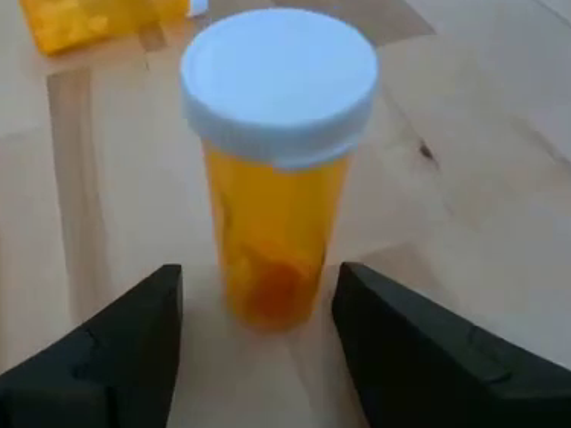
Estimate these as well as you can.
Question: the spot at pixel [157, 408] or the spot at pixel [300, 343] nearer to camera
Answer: spot at pixel [157, 408]

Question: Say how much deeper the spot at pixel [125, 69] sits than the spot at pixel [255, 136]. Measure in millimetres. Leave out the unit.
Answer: 92

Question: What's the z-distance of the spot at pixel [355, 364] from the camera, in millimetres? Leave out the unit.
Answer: 98

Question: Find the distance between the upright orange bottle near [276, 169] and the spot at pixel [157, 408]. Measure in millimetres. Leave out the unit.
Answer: 46

